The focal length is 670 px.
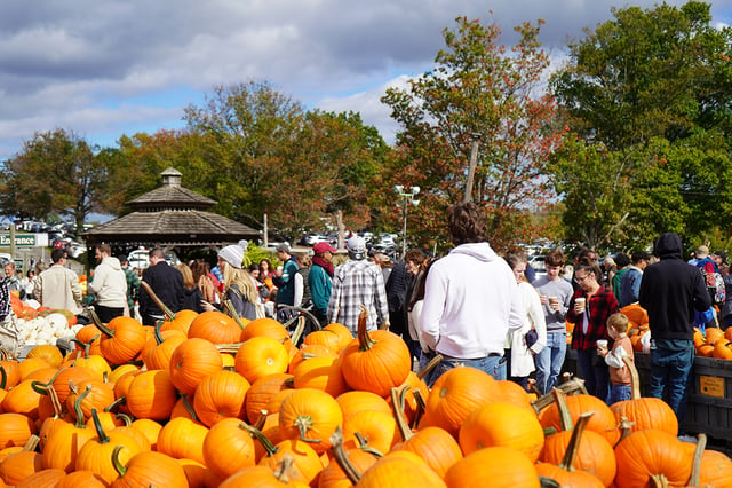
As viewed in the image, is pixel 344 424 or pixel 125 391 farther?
pixel 125 391

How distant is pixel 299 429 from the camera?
2.37 meters

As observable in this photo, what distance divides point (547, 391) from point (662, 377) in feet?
4.67

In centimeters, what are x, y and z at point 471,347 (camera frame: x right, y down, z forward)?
(57, 56, 363)

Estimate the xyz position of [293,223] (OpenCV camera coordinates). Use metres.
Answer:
(-4.39, -1.21, 40.53)

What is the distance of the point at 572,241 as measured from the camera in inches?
1209

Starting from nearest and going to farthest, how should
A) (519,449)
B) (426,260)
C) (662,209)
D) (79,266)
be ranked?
(519,449) → (426,260) → (662,209) → (79,266)

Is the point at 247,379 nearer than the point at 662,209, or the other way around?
the point at 247,379

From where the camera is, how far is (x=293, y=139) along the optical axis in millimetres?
39750

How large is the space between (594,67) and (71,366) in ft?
122

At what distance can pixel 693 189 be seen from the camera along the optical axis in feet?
104

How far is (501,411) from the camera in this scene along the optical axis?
219 cm

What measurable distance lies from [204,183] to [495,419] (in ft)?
129

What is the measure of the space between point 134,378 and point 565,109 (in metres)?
37.2

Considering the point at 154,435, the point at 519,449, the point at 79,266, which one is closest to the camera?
the point at 519,449

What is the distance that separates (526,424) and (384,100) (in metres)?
21.6

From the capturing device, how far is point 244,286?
7.68 metres

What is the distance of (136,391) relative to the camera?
10.2 ft

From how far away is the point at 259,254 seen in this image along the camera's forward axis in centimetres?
2350

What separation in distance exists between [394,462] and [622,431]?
1.08 meters

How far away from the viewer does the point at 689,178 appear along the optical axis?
32.1 meters

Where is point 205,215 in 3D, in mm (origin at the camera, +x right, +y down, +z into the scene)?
(-5117, -892, 21375)

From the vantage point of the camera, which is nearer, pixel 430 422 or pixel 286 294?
pixel 430 422
